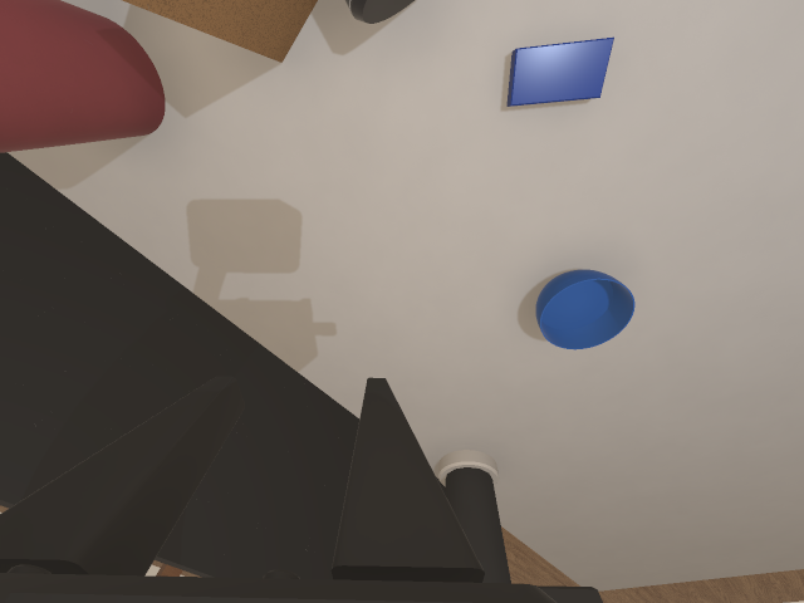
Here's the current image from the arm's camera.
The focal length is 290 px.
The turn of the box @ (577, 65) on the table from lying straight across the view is 4 degrees.
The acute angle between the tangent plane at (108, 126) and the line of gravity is 3 degrees.
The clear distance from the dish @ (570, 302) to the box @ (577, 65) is 124 mm.
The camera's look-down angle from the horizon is 57 degrees.
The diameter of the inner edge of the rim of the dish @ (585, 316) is 73 mm.
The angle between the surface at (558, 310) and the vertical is 90 degrees.
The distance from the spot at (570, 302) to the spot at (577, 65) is 181 mm.
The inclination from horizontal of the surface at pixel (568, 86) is 0 degrees.
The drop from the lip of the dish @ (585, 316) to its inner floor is 24 mm.
